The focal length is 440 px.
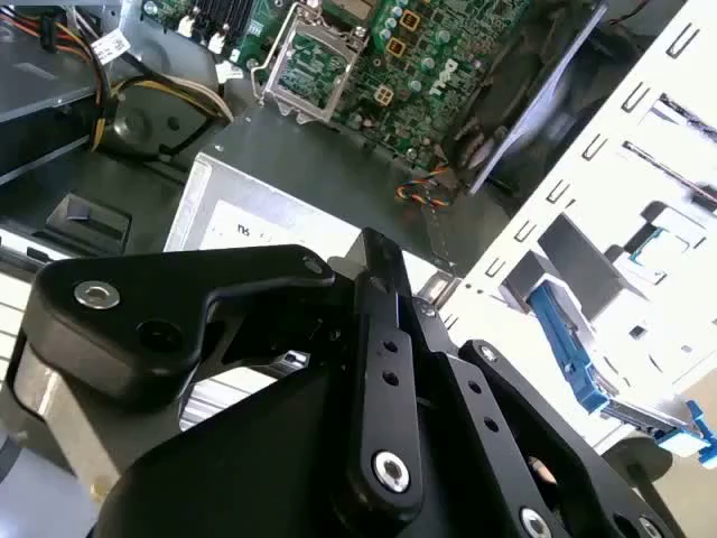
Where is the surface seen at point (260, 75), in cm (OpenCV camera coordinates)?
(-6.7, -13.4, 30.7)

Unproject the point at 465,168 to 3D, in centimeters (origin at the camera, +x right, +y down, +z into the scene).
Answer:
(5.4, -5.0, 22.3)

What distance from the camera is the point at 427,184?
1.005 ft

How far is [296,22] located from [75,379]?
0.936 ft

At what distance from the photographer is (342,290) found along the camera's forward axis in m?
0.114

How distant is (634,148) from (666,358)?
26.0cm

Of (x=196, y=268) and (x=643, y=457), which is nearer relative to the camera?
(x=196, y=268)

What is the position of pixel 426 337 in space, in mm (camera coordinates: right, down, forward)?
(17, 17, 109)

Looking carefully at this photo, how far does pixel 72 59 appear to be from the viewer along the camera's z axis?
29.5cm

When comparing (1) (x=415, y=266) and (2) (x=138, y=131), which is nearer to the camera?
(1) (x=415, y=266)

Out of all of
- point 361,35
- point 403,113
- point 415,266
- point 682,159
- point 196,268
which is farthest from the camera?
point 682,159

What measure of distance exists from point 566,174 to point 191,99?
0.264 metres

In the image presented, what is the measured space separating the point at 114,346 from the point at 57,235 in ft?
0.657

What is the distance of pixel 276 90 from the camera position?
0.298m

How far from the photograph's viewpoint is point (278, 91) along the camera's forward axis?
0.981 ft

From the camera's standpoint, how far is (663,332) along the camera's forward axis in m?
0.449

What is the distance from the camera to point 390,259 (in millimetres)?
139

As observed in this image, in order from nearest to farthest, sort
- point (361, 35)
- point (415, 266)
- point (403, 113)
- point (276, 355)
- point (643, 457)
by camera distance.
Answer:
1. point (276, 355)
2. point (415, 266)
3. point (361, 35)
4. point (403, 113)
5. point (643, 457)

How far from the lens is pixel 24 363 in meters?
0.070

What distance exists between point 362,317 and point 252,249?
31 mm

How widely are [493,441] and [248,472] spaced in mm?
41

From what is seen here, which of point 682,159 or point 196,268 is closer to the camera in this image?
point 196,268

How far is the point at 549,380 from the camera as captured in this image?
486 millimetres
